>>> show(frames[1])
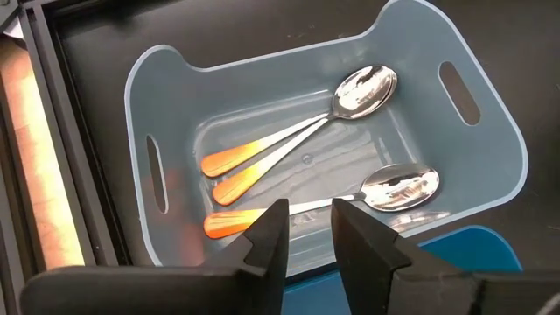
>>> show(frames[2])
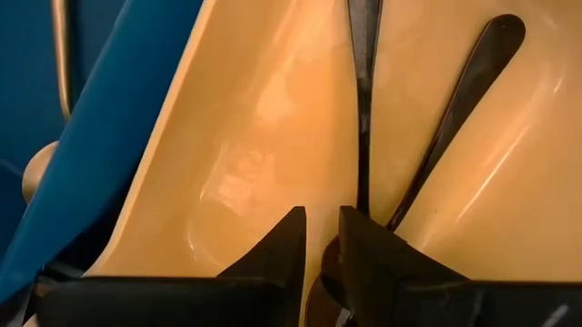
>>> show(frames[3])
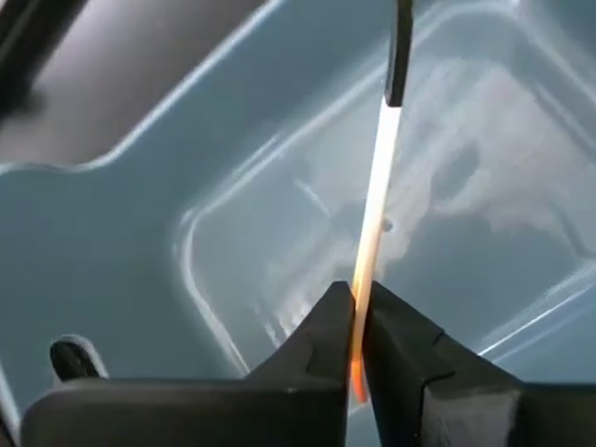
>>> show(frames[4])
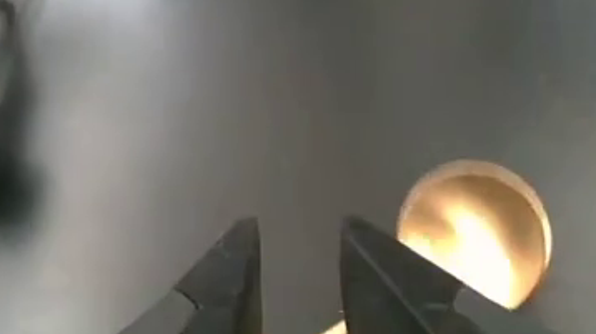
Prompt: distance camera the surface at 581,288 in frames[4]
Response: 5.7 inches

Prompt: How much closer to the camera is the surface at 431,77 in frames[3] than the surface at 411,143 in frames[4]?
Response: 1.1 inches

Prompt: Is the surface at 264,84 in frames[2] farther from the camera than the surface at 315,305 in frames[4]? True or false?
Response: false

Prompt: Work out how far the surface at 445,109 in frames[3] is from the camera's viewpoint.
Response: 5.6 inches

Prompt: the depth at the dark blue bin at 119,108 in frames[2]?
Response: 3.5 inches

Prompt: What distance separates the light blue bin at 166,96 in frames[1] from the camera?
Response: 7.3 inches

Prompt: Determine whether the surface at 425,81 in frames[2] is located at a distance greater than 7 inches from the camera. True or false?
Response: false

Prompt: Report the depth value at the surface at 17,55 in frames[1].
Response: 9.6 inches

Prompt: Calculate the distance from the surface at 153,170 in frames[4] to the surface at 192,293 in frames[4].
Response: 5.4 inches

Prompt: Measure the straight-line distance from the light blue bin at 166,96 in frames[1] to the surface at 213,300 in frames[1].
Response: 6.9 inches

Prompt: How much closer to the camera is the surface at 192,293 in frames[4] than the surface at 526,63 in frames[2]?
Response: 1.9 inches

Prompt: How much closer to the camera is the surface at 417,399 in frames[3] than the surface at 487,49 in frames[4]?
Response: 4.7 inches

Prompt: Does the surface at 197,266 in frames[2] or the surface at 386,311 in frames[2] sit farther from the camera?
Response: the surface at 197,266 in frames[2]

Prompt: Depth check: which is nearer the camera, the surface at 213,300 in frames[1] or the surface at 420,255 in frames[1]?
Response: the surface at 213,300 in frames[1]

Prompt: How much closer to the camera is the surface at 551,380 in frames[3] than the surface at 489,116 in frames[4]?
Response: 1.8 inches

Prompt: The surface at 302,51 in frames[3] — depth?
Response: 5.3 inches

